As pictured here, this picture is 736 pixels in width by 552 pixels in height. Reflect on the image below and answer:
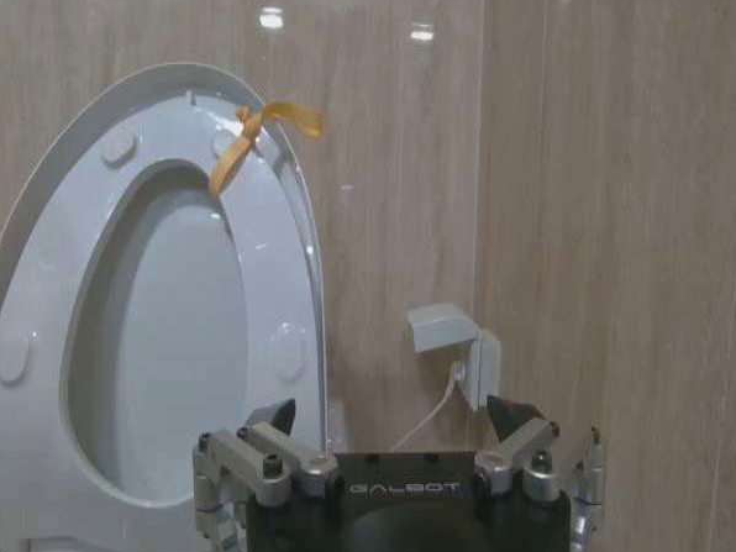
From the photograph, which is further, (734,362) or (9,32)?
(9,32)

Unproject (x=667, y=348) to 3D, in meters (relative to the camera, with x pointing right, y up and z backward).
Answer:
(0.257, -0.047, -0.329)

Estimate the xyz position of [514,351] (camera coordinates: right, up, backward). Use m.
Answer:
(0.237, -0.091, -0.633)

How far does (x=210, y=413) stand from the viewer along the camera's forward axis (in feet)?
1.643

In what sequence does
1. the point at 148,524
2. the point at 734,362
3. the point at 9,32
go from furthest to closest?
the point at 9,32
the point at 148,524
the point at 734,362

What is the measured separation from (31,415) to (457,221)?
660mm

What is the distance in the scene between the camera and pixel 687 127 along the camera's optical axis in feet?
1.037

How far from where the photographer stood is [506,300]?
2.178ft

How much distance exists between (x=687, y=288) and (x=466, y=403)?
0.477 m

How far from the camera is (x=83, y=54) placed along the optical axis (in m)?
0.749

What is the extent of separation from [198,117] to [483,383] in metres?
0.529

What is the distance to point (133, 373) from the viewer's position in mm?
500

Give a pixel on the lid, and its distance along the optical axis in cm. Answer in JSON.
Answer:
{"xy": [163, 345], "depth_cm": 50.8}

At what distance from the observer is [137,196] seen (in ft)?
1.631

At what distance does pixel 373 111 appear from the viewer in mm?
769

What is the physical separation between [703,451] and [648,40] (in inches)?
10.75

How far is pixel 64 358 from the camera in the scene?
1.458ft

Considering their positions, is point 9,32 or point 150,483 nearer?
point 150,483
